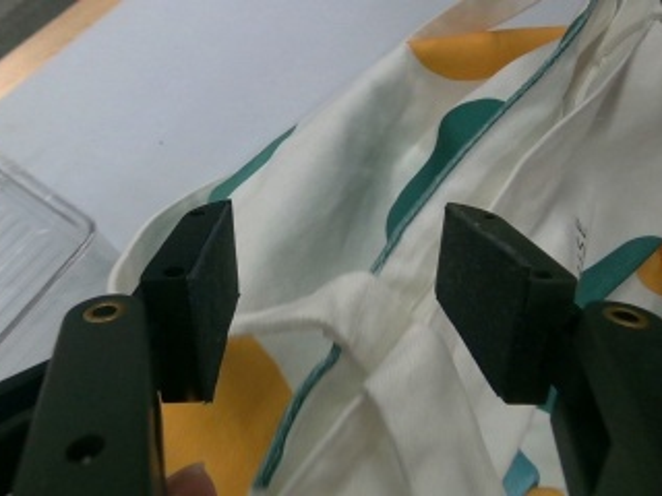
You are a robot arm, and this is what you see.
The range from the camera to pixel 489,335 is 8.7 centimeters.
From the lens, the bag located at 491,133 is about 15.2 centimeters away.
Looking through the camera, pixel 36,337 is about 23.9 centimeters away.
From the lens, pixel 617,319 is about 7.4 centimeters away.
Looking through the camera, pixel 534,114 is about 15.8 centimeters away.
